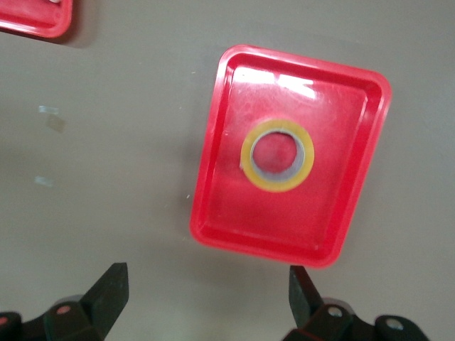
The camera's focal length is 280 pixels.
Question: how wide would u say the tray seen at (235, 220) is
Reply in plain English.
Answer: I'd put it at 26.2 centimetres.

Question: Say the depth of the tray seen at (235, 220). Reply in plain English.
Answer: It's 49.5 centimetres away.

